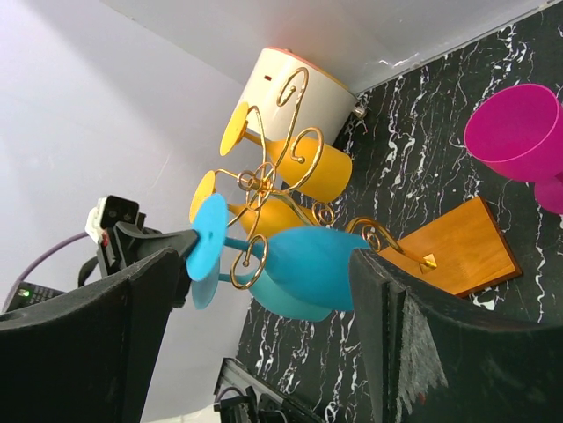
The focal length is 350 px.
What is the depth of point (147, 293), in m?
0.110
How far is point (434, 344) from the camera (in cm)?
7.2
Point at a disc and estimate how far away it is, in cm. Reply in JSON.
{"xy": [209, 224], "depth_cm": 29.3}
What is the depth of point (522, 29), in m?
0.540
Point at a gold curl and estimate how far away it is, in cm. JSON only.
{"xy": [247, 253], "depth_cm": 29.8}
